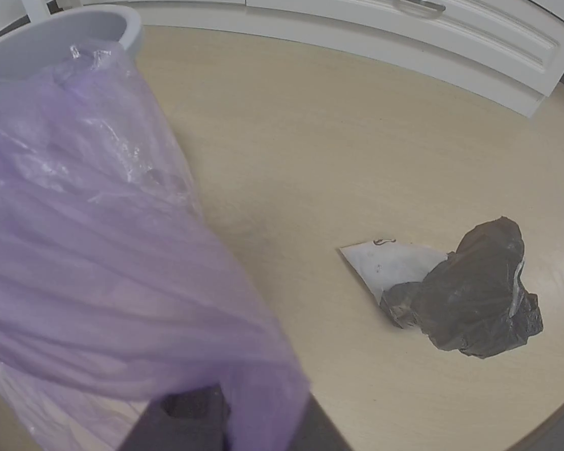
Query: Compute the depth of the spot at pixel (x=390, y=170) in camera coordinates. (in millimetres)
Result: 391mm.
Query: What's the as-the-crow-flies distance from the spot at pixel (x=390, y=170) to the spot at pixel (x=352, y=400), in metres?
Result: 0.307m.
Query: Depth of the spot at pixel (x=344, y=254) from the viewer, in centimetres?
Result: 30.6cm.
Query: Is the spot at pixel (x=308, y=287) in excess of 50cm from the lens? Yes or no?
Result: No.
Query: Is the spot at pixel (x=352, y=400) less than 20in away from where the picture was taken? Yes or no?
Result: Yes.
